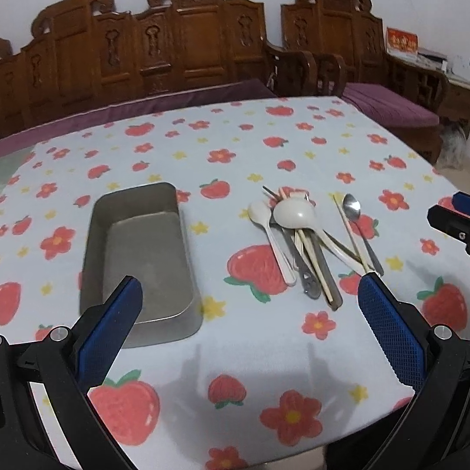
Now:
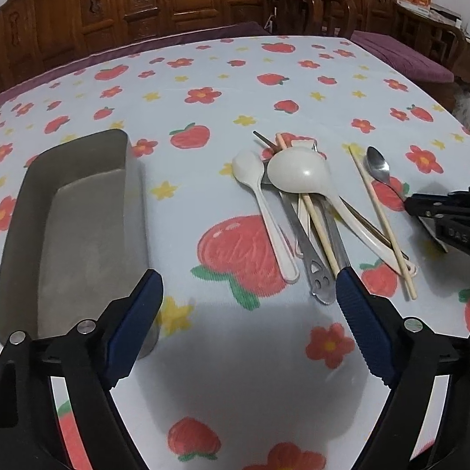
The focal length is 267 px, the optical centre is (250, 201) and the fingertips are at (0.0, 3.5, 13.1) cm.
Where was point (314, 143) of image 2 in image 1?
[306, 194]
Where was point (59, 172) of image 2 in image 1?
[113, 211]
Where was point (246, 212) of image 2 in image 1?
[259, 242]
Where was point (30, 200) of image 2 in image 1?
[96, 232]
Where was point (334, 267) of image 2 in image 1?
[319, 275]
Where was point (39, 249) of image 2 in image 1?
[102, 268]
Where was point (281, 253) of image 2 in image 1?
[284, 268]
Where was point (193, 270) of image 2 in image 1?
[225, 279]
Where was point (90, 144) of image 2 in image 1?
[144, 192]
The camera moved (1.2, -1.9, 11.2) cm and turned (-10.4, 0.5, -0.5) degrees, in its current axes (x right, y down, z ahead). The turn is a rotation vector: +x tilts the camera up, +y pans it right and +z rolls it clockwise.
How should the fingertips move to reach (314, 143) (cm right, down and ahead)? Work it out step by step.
In image 1: (306, 194)
Lens distortion: small
Without the rotation = (306, 194) rotated by (10.4, -0.5, 0.5) degrees = (305, 145)
Shift in x = 305 − 314 = -9 px, too small to triangulate
Estimated depth ≈ 29.6 cm
Right of the camera ≈ 7.4 cm
Down from the camera ≈ -6.7 cm
Offset = (right, down, depth) − fingertips = (7.4, -6.7, 29.6) − (0.0, 3.5, 13.1) = (7.4, -10.2, 16.5) cm
If I closed now, would that point be between the fingertips? no
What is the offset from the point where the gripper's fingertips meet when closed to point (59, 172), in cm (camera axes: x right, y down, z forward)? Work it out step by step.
In image 1: (113, 211)
Lens distortion: too large to triangulate
Estimated depth ≈ 24.1 cm
Right of the camera ≈ -21.3 cm
Down from the camera ≈ -3.3 cm
Offset = (right, down, depth) − fingertips = (-21.3, -3.3, 24.1) − (0.0, 3.5, 13.1) = (-21.3, -6.8, 11.0) cm
If I closed now, would that point be between the fingertips? no
